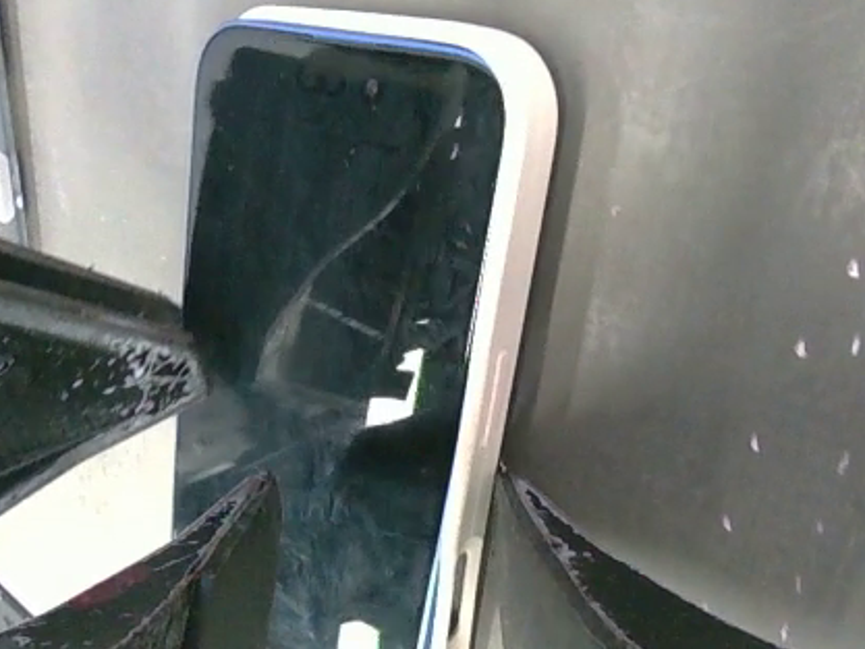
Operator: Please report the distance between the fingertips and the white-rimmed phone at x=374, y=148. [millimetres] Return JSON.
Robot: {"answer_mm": 61}
